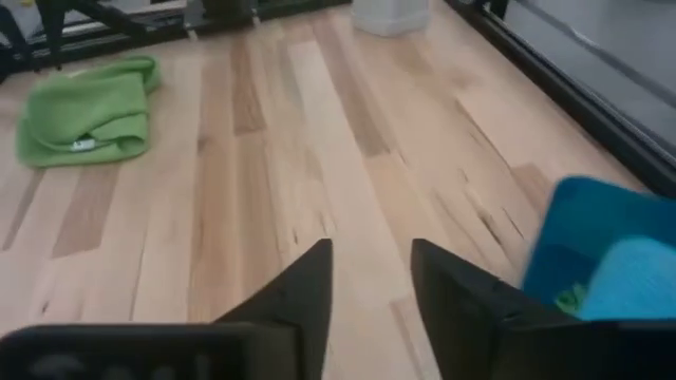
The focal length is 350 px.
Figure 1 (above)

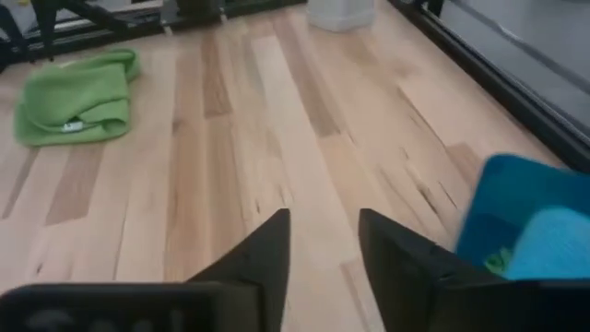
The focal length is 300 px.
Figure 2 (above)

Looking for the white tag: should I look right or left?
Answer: Left.
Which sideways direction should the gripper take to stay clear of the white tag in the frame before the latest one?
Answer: Right.
